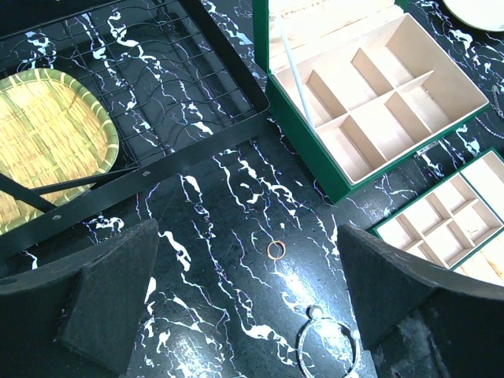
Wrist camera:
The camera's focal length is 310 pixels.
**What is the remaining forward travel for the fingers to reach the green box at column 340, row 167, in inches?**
6.2 in

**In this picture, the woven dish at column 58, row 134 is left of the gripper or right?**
Left

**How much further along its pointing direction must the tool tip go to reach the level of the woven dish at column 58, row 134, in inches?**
7.7 in

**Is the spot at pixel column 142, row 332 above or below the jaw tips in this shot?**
Below

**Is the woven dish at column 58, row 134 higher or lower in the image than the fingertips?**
Higher

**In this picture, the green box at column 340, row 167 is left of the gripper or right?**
Right

